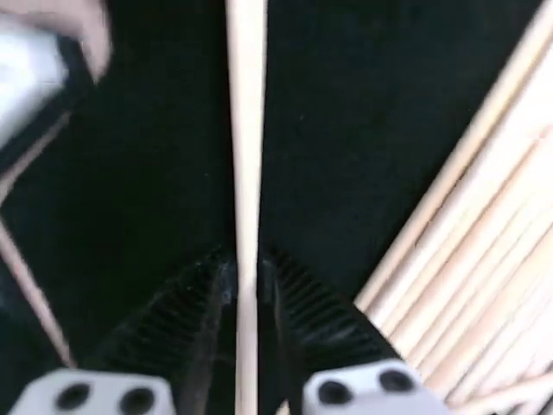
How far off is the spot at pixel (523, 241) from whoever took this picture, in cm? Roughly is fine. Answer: 12 cm
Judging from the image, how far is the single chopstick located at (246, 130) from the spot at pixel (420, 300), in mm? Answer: 78 mm
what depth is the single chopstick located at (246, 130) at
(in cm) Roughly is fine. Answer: 11 cm
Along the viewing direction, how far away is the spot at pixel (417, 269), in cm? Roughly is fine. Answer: 12 cm
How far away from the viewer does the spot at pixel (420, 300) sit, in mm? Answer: 127 mm
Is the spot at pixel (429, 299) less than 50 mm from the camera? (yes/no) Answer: no
